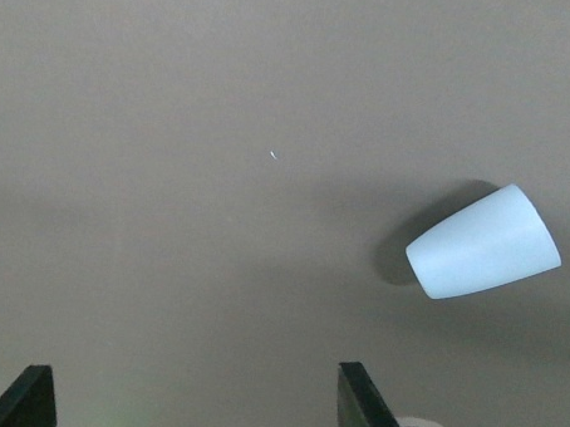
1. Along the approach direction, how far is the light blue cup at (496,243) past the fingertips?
Approx. 236 millimetres
